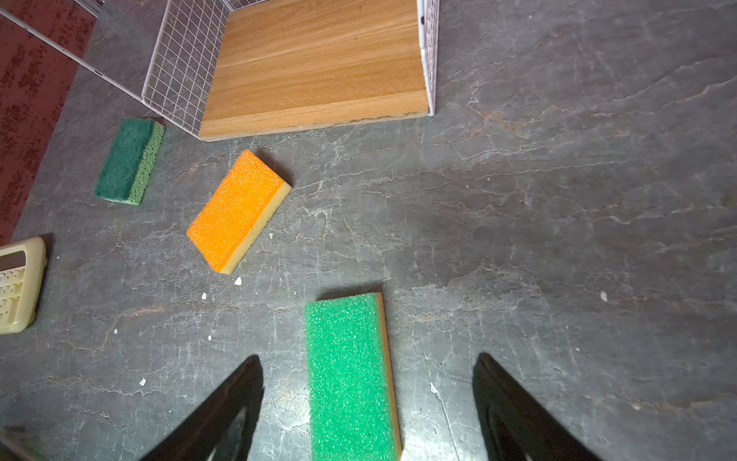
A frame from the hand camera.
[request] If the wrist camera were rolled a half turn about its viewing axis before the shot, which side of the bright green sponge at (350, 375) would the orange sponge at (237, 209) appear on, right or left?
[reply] Right
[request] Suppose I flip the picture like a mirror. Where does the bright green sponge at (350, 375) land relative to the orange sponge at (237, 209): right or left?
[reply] Left
